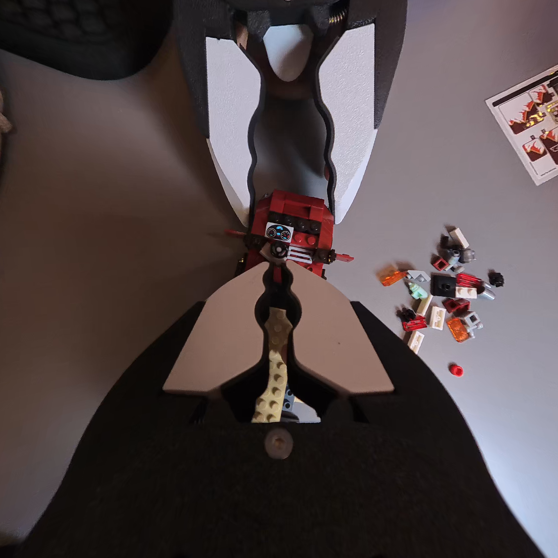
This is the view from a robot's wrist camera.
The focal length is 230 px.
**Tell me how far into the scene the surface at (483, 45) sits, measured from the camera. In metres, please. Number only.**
0.203

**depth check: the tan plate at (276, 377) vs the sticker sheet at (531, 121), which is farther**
sticker sheet

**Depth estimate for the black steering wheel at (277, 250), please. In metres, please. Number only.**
0.136

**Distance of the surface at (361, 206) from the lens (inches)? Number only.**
7.2

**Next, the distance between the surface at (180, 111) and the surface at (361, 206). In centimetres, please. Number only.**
16.0

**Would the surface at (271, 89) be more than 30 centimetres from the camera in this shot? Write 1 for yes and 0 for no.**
0

